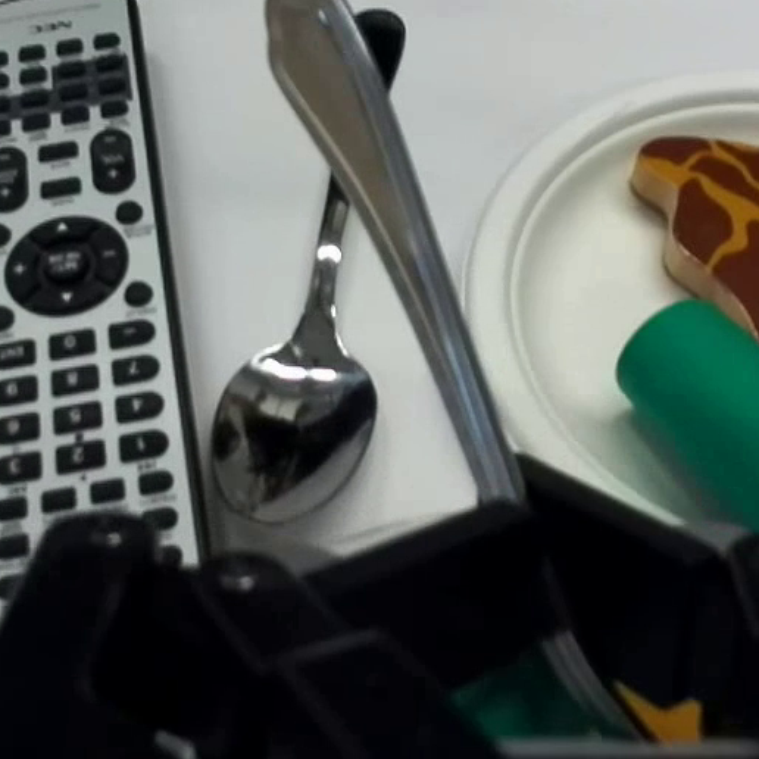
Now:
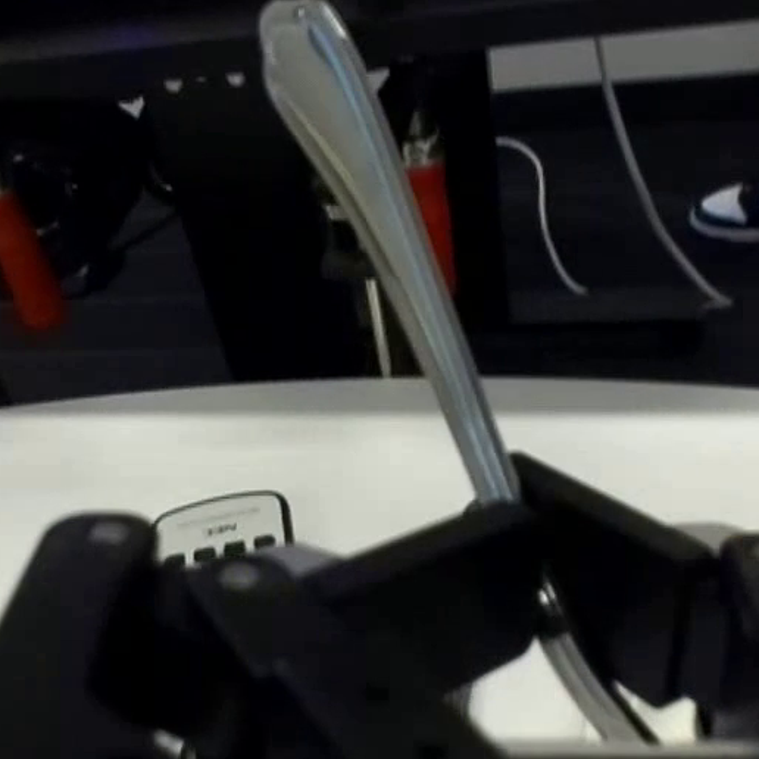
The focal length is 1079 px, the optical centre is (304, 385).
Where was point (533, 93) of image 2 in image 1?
out of view
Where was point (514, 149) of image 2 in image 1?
out of view
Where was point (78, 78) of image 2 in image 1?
out of view
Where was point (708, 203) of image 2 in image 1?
out of view
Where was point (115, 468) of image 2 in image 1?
out of view
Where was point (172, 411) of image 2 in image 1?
out of view
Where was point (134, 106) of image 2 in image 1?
out of view
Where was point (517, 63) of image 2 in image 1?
out of view
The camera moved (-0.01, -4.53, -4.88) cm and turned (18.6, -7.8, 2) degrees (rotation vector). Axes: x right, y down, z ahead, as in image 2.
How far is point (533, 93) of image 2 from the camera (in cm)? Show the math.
Match in image 1: out of view, so can't triangulate
Depth by eye ~ 213.3 cm
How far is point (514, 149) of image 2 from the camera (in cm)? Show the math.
Match in image 1: out of view, so can't triangulate
Depth by eye ~ 213.7 cm
